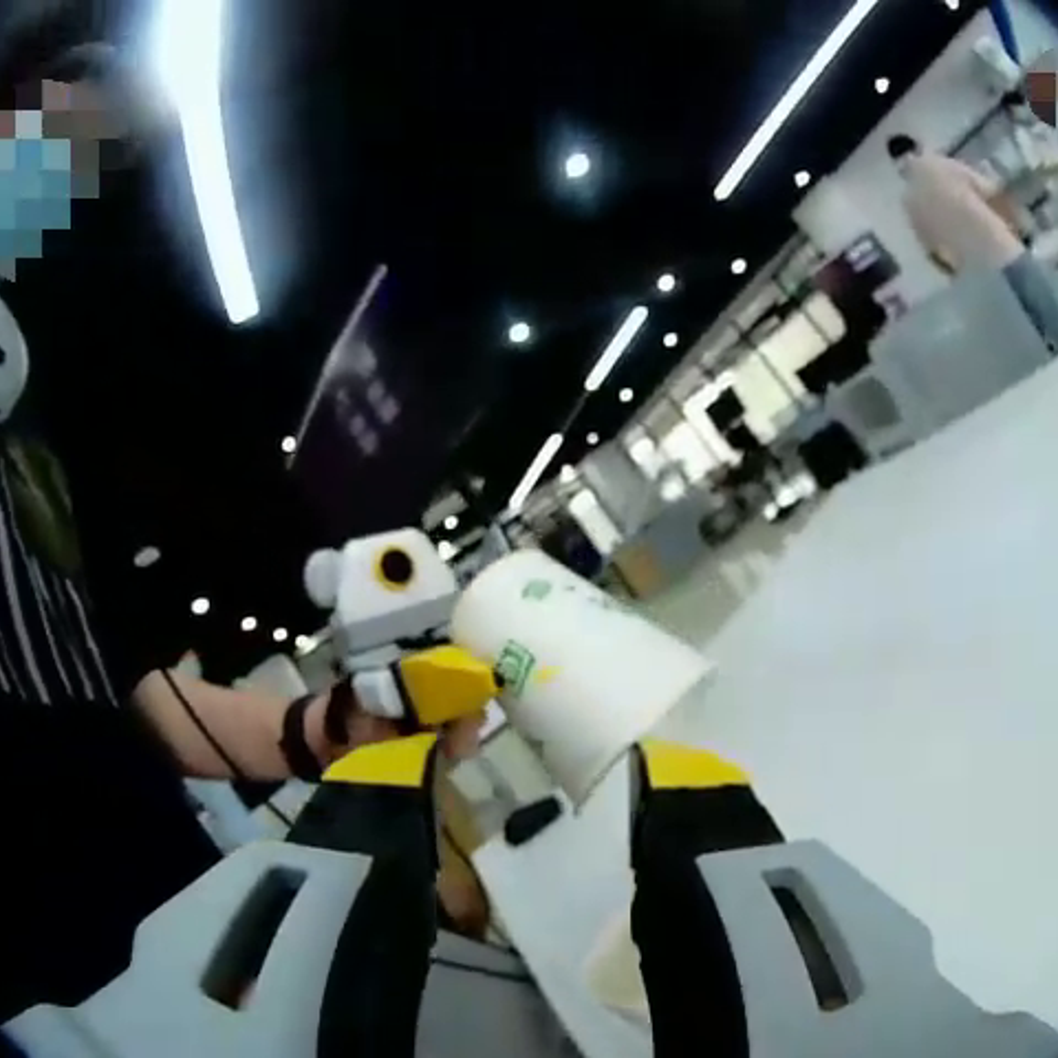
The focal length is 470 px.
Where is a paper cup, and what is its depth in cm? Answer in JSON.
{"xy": [591, 673], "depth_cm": 13.4}
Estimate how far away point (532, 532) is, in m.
5.612
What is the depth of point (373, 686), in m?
0.190
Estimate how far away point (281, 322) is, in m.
2.047
